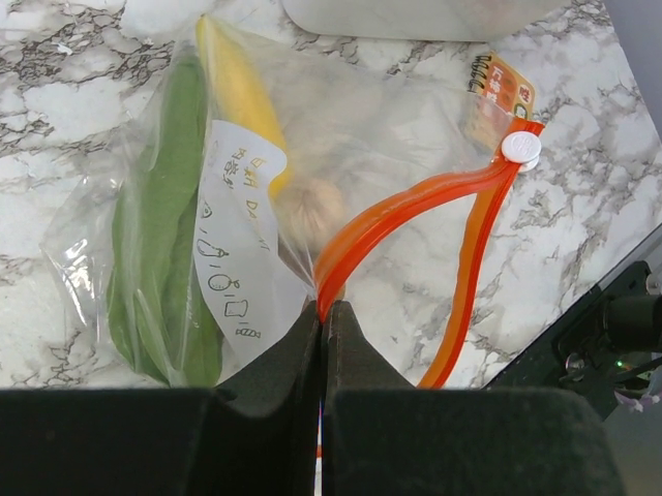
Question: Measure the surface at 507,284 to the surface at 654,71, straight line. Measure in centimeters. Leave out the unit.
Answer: 43.3

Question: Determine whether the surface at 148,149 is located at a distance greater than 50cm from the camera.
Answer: no

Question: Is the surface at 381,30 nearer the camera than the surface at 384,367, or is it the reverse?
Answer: surface at 384,367

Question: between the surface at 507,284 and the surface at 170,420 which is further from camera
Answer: surface at 507,284

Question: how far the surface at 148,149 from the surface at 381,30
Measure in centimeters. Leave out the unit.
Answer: 23.8

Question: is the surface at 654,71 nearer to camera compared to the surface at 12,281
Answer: no

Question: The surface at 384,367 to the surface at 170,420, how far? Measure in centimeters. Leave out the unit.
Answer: 6.1

